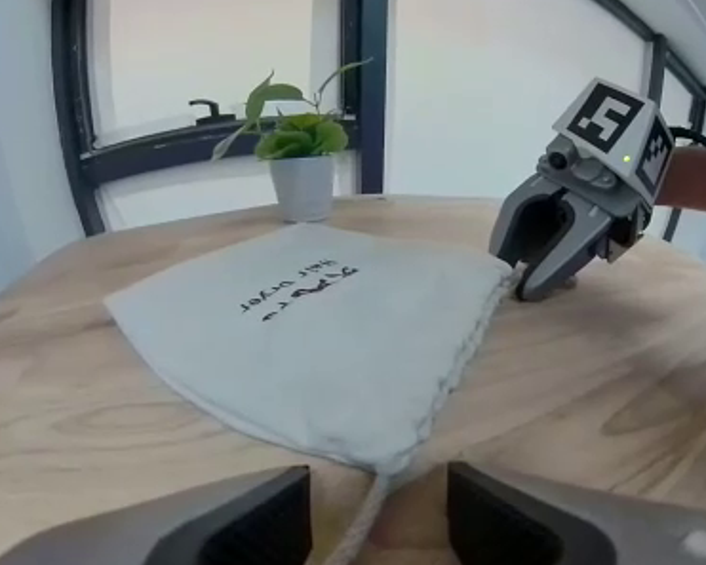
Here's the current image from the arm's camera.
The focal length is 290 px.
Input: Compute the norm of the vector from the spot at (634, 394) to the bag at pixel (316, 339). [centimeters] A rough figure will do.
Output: 21 cm
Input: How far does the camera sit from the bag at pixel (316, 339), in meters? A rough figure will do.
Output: 0.17 m
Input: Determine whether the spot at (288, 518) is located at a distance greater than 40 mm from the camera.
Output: Yes
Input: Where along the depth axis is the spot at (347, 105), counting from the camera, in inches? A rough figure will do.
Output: 33 in
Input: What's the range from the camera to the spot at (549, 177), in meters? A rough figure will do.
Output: 0.23 m
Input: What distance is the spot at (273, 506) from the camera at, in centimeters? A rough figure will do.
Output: 6 cm
